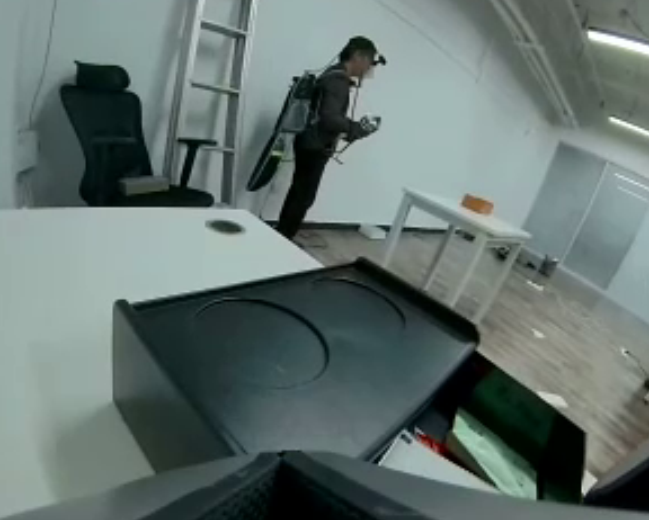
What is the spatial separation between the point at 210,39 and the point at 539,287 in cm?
465.4

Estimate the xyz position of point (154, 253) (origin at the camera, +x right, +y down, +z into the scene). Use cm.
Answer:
(-21.3, -1.1, 39.6)

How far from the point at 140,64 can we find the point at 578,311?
523.3 centimetres

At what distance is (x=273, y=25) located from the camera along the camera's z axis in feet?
7.168

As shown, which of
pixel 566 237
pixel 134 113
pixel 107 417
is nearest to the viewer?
pixel 107 417

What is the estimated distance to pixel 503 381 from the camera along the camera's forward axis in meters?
0.271

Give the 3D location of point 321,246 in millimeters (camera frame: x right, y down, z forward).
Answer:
(-28, -121, 3012)

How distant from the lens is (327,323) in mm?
233

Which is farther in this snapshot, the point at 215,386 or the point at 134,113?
the point at 134,113

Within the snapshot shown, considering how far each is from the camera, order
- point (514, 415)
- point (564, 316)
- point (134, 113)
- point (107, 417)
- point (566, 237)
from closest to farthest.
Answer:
point (107, 417), point (514, 415), point (134, 113), point (564, 316), point (566, 237)

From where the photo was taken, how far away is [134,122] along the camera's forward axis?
68.74 inches

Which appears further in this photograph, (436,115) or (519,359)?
(436,115)

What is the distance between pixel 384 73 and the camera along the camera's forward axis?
3.008m

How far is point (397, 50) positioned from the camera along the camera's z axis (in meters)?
2.986

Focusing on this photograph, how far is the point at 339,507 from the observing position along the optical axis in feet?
0.241

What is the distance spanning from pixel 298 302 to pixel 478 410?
192 mm

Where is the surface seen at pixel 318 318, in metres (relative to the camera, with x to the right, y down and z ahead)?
(-0.004, 0.041, 0.235)

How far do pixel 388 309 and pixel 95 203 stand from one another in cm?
168.0

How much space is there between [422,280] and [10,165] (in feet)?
9.856

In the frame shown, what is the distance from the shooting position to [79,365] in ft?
0.668

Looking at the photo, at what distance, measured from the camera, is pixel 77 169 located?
1692 millimetres

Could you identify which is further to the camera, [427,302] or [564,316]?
[564,316]

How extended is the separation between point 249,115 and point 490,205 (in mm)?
1806
